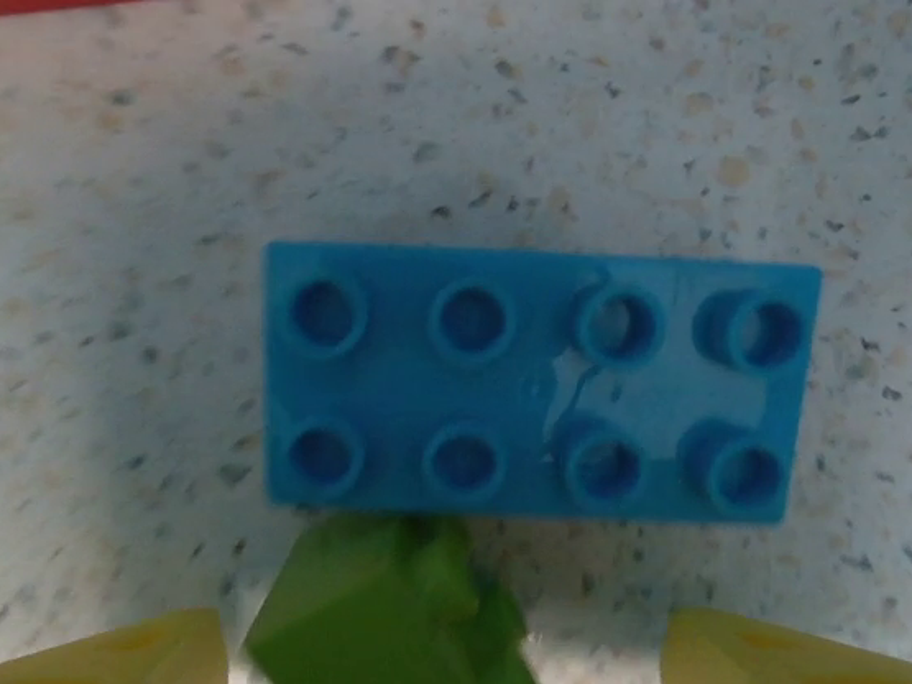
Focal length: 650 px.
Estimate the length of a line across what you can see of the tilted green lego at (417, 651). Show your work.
Actual size ≈ 3.2 cm
Edges: (247, 651), (520, 651)
Size in pixels = 520 - 247 = 273 px
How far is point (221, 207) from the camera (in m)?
0.09
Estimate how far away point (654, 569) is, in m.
0.10
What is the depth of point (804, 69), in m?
0.09
